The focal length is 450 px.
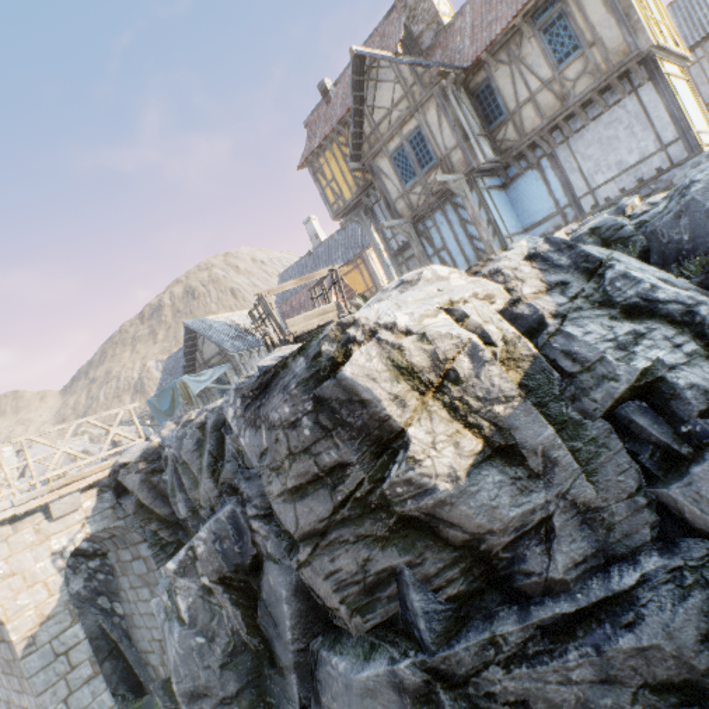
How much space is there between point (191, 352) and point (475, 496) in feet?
75.1

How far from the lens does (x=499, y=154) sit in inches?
609

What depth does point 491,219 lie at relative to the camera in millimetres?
15224

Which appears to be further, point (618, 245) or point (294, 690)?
point (618, 245)

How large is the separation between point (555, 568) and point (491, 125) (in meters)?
14.2

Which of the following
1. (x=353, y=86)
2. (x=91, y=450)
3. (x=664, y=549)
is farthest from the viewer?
(x=91, y=450)

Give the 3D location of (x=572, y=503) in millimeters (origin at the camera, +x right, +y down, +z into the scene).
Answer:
(2788, 1936, 5871)

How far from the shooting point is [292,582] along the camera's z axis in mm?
6835

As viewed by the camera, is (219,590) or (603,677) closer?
(603,677)

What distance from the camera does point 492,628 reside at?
18.8 ft

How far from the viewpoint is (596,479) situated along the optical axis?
231 inches

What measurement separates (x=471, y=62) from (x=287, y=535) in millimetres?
15253

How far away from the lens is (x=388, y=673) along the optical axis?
19.2ft

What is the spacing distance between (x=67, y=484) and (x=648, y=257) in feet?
41.9

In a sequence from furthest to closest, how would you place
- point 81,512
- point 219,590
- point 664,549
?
1. point 81,512
2. point 219,590
3. point 664,549

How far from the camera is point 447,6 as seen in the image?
60.0 feet

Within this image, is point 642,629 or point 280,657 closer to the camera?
point 642,629

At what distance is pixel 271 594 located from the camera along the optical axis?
23.0ft

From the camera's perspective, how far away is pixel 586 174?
567 inches

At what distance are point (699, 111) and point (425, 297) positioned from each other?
520 inches

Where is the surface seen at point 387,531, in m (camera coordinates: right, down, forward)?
(0.45, 2.51, 6.27)

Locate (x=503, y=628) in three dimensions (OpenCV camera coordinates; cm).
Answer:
(188, 349, 567)

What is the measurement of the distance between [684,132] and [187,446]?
14.7 metres
